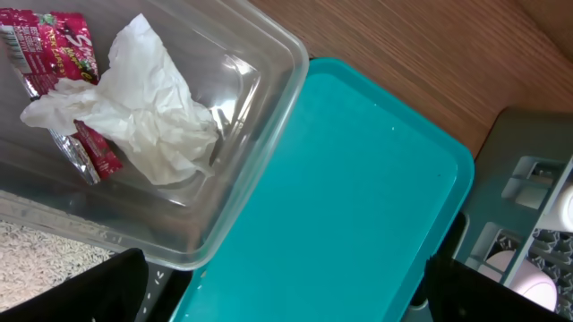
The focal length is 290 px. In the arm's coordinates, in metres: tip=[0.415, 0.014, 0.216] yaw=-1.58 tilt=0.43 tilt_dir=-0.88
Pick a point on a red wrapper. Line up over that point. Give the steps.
Red wrapper: at (47, 39)
Where the gripper would land: (215, 157)
Offset right in the picture ≈ -0.125 m
Offset up in the picture ≈ 0.101 m
Picture right, in the arm's axes = (cos(yaw), sin(yaw)) = (cos(-1.58), sin(-1.58)) = (-0.009, -1.000)
Picture up, in the arm's axes = (-sin(yaw), cos(yaw)) = (1.000, -0.009)
Move = offset right × picture right + offset up × picture up = -0.125 × (-0.009, -1.000) + 0.101 × (1.000, -0.009) = (0.102, 0.124) m
Goal = tip + move = (0.415, 0.014) + (0.102, 0.124) = (0.517, 0.138) m
Distance to move = √(0.102² + 0.124²) = 0.161 m
Lined up before moving (within 0.02 m)? 0.161 ≥ 0.02, so no
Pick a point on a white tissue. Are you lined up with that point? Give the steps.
White tissue: at (140, 108)
Where the gripper would land: (215, 157)
Offset right in the picture ≈ -0.063 m
Offset up in the picture ≈ 0.049 m
Picture right, in the arm's axes = (cos(yaw), sin(yaw)) = (cos(-1.58), sin(-1.58)) = (-0.009, -1.000)
Picture up, in the arm's axes = (-sin(yaw), cos(yaw)) = (1.000, -0.009)
Move = offset right × picture right + offset up × picture up = -0.063 × (-0.009, -1.000) + 0.049 × (1.000, -0.009) = (0.050, 0.063) m
Goal = tip + move = (0.415, 0.014) + (0.050, 0.063) = (0.465, 0.077) m
Distance to move = √(0.050² + 0.063²) = 0.080 m
Lined up (within 0.02 m)? 0.080 ≥ 0.02, so no
